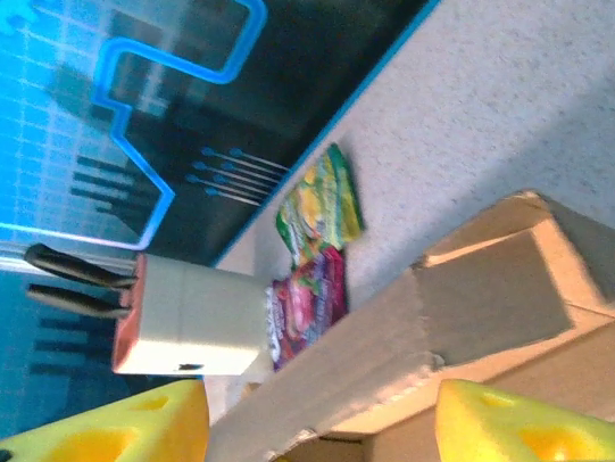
Depth reading at the spot at pixel (265, 35)?
=> It's 52.5 cm away.
Depth reading at the spot at pixel (293, 386)?
=> It's 25.6 cm away.
Depth reading at the spot at pixel (44, 331)?
=> It's 83.6 cm away.
Depth reading at the spot at pixel (157, 116)?
=> It's 61.9 cm away.
Depth reading at the spot at pixel (453, 458)?
=> It's 8.1 cm away.
Depth reading at the spot at pixel (401, 39)?
=> It's 52.0 cm away.
